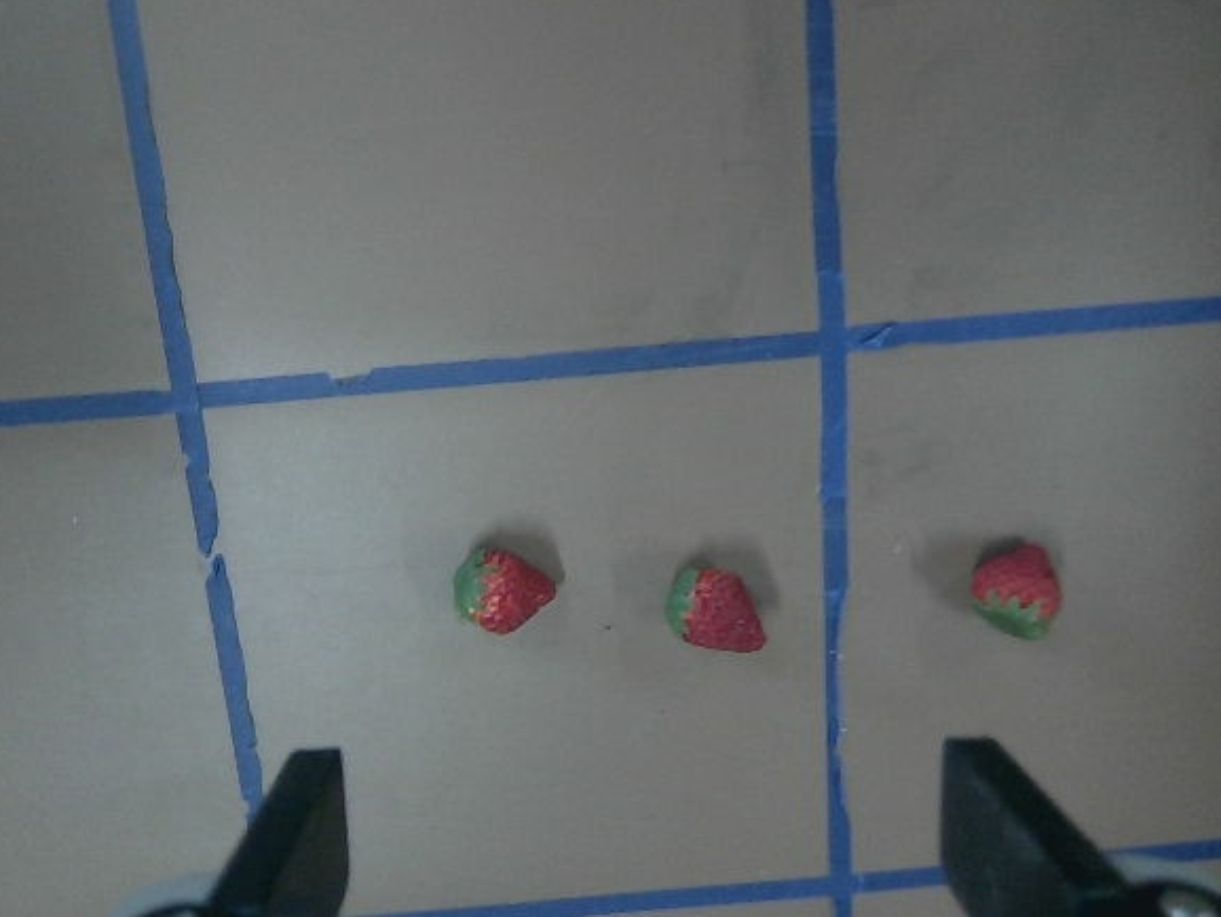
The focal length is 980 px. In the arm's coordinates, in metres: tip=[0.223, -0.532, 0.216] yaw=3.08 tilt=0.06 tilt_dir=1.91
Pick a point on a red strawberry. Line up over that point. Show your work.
Red strawberry: at (1017, 592)
Going straight down, the gripper lands at: (585, 473)
Offset right in the picture ≈ 0.159 m
Offset up in the picture ≈ -0.044 m
Picture right, in the arm's axes = (cos(yaw), sin(yaw)) = (cos(3.08), sin(3.08)) = (-0.998, 0.062)
Picture up, in the arm's axes = (-sin(yaw), cos(yaw)) = (-0.062, -0.998)
Move = offset right · picture right + offset up · picture up = 0.159 · (-0.998, 0.062) + (-0.044) · (-0.062, -0.998) = (-0.156, 0.054) m
Goal = tip + move = (0.223, -0.532) + (-0.156, 0.054) = (0.067, -0.478) m
Length of the move = √((-0.156)² + 0.054²) = 0.165 m
Lined up already (within 0.02 m)? 0.165 ≥ 0.02, so no
